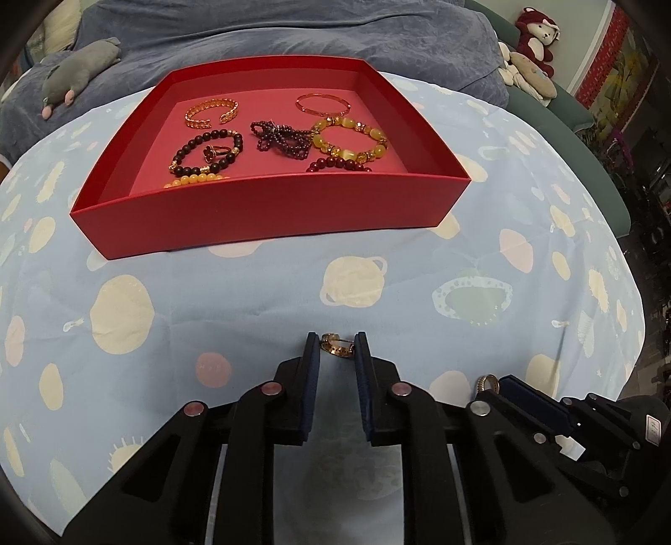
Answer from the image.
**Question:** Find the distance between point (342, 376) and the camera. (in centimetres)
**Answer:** The depth is 12.1 cm.

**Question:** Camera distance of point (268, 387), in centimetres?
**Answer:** Roughly 7.8 cm from the viewpoint.

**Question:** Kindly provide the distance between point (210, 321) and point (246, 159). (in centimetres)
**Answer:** Just about 13.1 cm.

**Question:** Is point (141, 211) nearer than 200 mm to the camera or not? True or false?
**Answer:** True.

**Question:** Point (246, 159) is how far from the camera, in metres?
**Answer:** It's 0.183 m away.

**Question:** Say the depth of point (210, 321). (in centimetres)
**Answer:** It's about 12.2 cm away.

